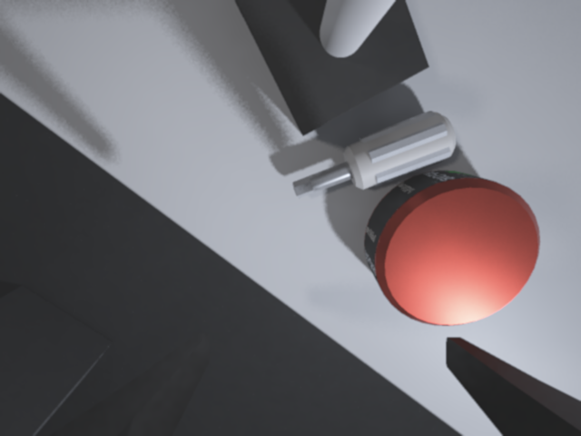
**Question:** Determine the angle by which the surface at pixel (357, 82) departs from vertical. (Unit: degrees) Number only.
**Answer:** 90

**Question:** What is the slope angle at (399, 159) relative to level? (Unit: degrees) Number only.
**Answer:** 8

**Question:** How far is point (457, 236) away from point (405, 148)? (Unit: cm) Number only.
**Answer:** 5

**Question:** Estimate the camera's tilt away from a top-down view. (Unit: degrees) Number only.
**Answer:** 17

